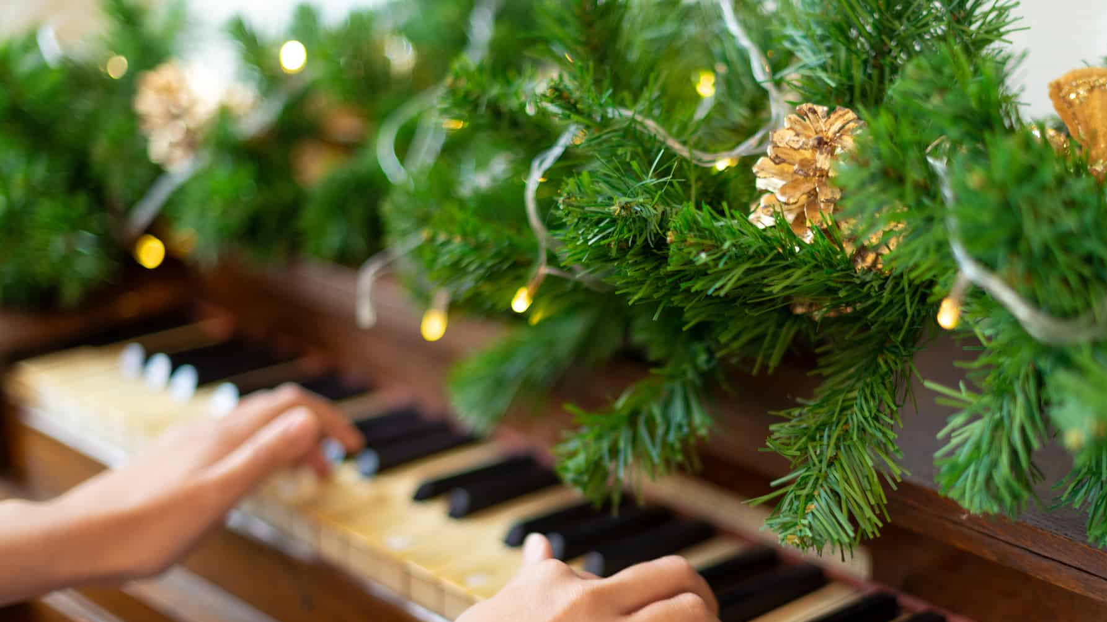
> In this photo, does the pine cone at (802, 168) lie less than 320 mm from the point the shot was taken from? Yes or no?
no
> How far from the camera would you say the surface at (573, 220) is? I need it in millimeters. Tell me briefly.
I'd estimate 744 mm.
> Hey, which is nearer the camera, the surface at (628, 600) or the surface at (1013, 370)? Tell me briefly.
That would be the surface at (1013, 370).
> Compute the norm of the vector from the surface at (1013, 370) to the pine cone at (802, 168). I need it in millimeters. Tell me briefly.
Looks like 133 mm.
> What is the Euclidean distance between the surface at (628, 600) and the surface at (573, 220)? I need it in millimeters. Tell me briefly.
It comes to 164 mm.
> What's the camera depth reading for the surface at (789, 174)? I need it in millimeters. Tell me briefly.
732 mm from the camera.
